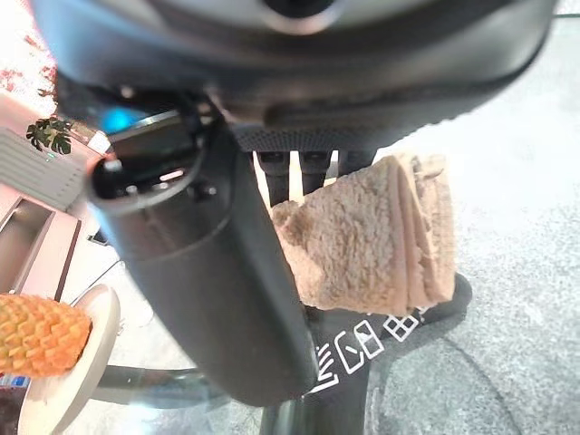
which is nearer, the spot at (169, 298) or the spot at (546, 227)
the spot at (169, 298)
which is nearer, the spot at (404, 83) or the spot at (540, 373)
the spot at (404, 83)
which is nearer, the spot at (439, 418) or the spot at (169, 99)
the spot at (169, 99)
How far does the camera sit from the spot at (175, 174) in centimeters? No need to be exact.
6 cm
